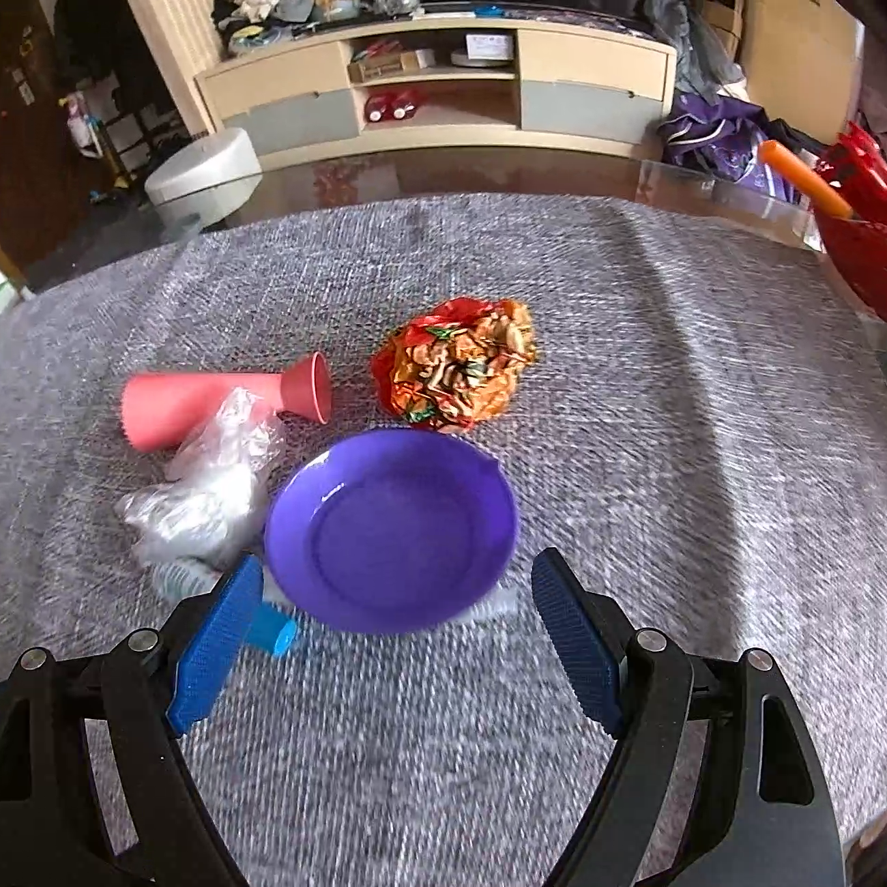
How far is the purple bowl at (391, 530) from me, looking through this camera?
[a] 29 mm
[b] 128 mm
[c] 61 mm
b
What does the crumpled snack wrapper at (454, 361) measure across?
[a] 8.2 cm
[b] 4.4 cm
b
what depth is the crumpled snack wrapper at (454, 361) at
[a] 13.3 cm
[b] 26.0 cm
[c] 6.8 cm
a
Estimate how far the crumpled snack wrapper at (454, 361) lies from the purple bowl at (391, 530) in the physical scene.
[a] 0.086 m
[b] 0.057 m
b
